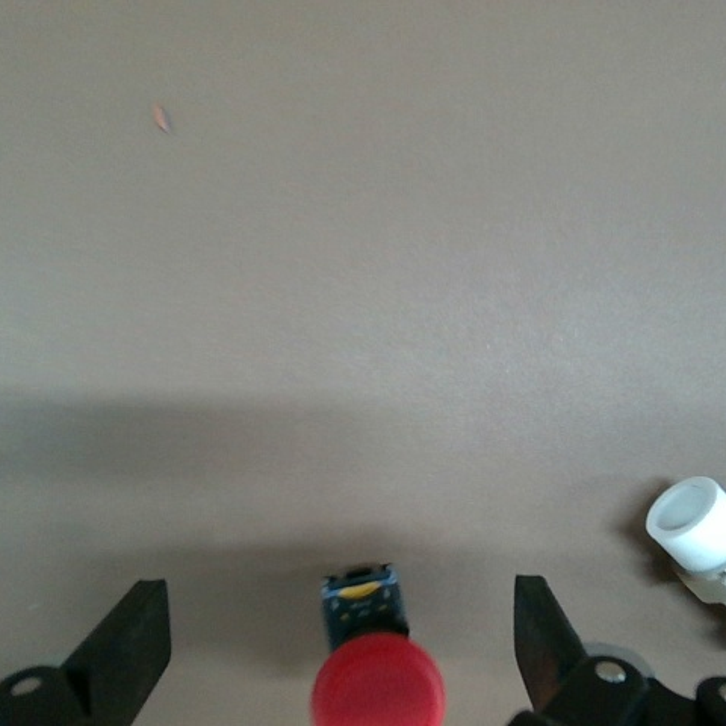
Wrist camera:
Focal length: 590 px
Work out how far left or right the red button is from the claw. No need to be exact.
right: 1 cm
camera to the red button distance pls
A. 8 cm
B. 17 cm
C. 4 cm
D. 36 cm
B. 17 cm
